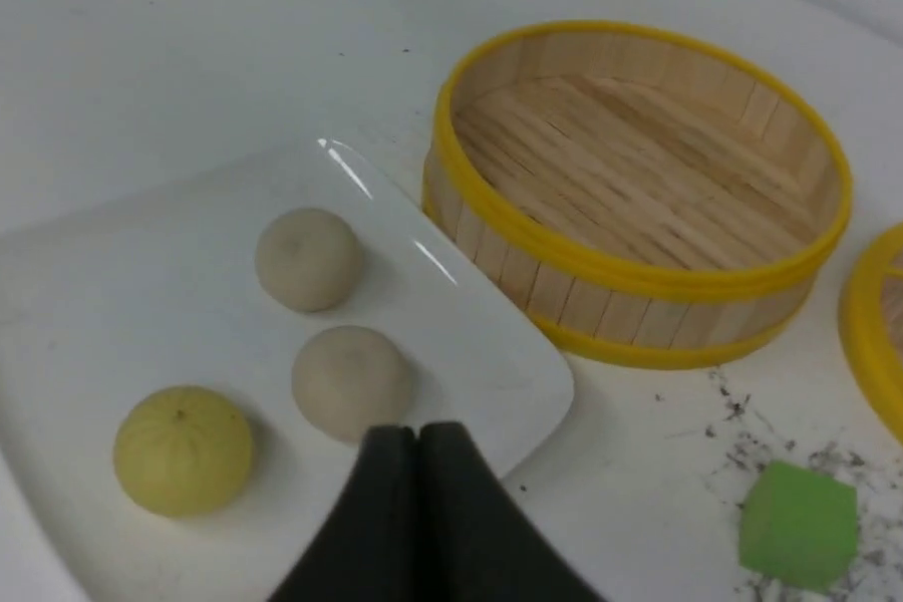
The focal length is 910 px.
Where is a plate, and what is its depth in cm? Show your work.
Pixel: (114, 307)
Endpoints: (15, 477), (457, 249)
Size in pixels = √((457 − 15)² + (477 − 249)²) = 497 px
True size ≈ 24.1 cm
Depth = focal length × true size ÷ size in pixels = 910 × 24.1 ÷ 497 = 44.1 cm
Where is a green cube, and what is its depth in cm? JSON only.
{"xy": [797, 545], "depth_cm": 37.4}
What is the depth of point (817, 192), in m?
0.511
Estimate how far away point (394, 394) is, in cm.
40.0
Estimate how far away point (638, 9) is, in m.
0.741
